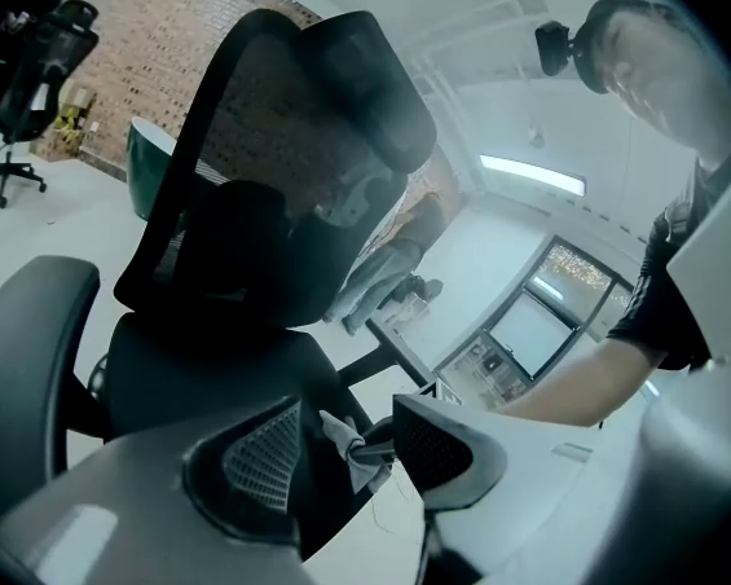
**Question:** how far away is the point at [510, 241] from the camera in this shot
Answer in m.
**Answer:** 2.28

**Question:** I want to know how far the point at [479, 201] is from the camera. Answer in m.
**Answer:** 2.76

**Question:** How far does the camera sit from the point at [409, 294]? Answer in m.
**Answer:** 2.43

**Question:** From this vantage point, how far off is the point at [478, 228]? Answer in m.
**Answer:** 2.64

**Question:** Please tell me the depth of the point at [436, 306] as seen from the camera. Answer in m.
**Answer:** 2.61

